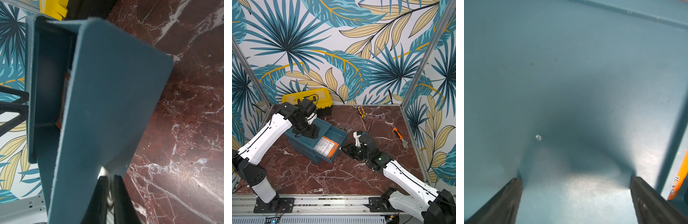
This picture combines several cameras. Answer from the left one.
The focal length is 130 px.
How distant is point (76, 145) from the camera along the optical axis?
0.076 metres

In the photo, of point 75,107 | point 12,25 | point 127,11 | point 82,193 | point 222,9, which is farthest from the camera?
point 12,25

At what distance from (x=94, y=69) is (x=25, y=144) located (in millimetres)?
716

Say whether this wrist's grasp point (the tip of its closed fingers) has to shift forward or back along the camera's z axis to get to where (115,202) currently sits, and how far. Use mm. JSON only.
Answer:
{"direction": "back", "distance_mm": 22}

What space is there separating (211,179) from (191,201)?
0.054 metres

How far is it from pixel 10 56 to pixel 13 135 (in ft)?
1.140

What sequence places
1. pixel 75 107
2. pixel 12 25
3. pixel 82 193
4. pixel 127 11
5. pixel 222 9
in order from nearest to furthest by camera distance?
pixel 75 107, pixel 82 193, pixel 222 9, pixel 127 11, pixel 12 25

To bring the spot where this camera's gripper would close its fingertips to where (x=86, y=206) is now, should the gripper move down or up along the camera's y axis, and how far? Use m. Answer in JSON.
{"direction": "down", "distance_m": 0.031}

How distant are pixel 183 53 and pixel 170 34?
0.048 metres

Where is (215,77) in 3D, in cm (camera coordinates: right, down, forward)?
(15.4, -4.8, 18.9)

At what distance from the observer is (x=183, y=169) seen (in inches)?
8.91

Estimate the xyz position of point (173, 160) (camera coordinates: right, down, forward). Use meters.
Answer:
(0.116, 0.085, 0.241)

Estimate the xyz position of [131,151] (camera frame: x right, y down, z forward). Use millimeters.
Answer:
(17, 33, 115)

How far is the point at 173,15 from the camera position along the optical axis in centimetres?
23.8

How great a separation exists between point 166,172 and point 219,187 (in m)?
0.081

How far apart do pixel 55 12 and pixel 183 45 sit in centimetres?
35.4

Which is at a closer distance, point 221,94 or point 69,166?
point 69,166

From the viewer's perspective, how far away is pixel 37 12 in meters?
0.629

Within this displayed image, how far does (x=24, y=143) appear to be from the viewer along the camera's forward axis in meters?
0.612

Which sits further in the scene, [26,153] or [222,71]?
[26,153]

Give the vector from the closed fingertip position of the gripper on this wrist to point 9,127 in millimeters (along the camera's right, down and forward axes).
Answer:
(-138, -30, 72)

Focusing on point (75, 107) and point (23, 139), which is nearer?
point (75, 107)

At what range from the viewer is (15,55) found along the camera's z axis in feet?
1.922

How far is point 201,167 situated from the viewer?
205mm

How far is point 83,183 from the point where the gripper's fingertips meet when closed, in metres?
0.021

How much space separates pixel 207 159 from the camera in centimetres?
19.8

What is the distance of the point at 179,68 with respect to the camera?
231 millimetres
